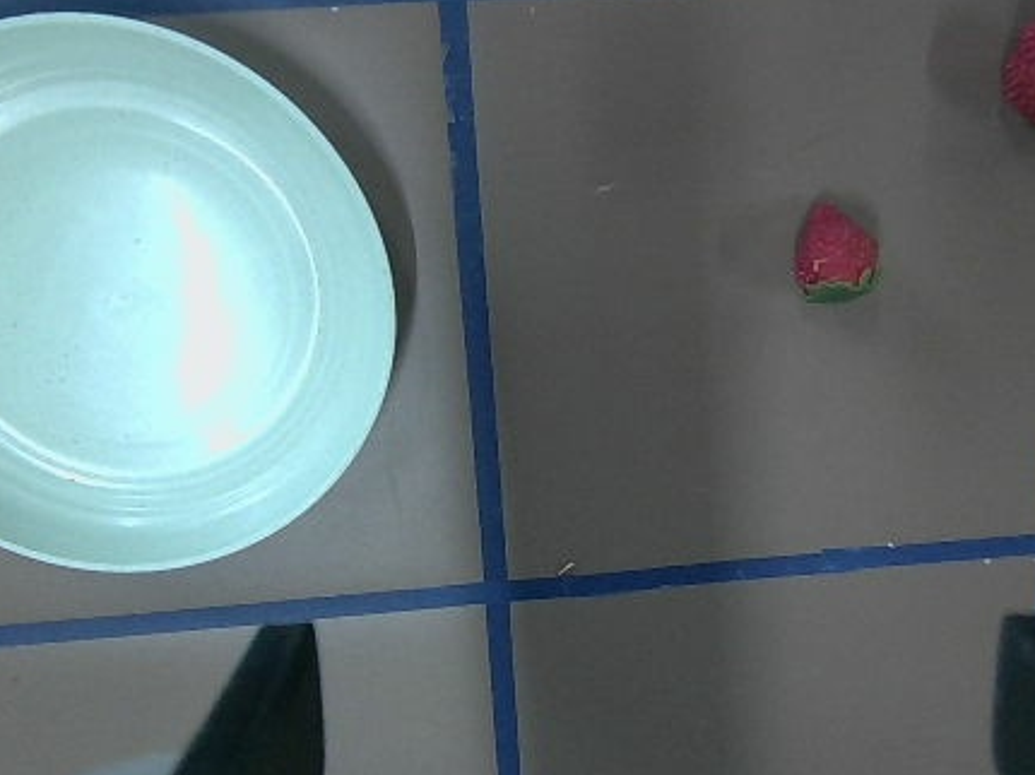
**If the plate at <99, 299> and the small red strawberry at <836, 251> were each laid flat in a case, which would need the longer case, the small red strawberry at <836, 251> or the plate at <99, 299>?**
The plate

**Swinging the camera right or left: which one points it more at the small red strawberry at <836, 251>?**
Right

**Would the small red strawberry at <836, 251> overhang the gripper more than the plate at <99, 299> does?**
No

